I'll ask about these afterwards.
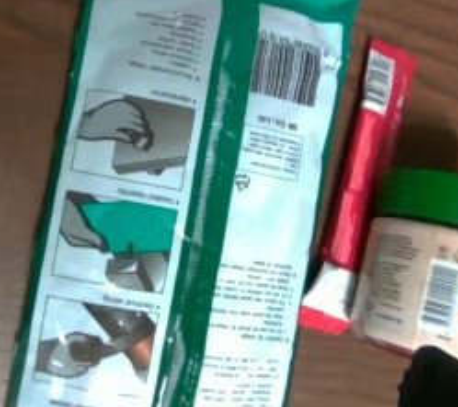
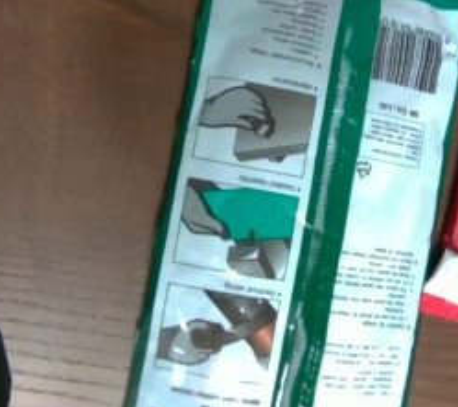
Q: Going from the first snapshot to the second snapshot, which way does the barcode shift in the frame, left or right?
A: right
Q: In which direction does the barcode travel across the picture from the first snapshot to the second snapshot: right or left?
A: right
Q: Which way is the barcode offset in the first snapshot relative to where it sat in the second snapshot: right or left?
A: left
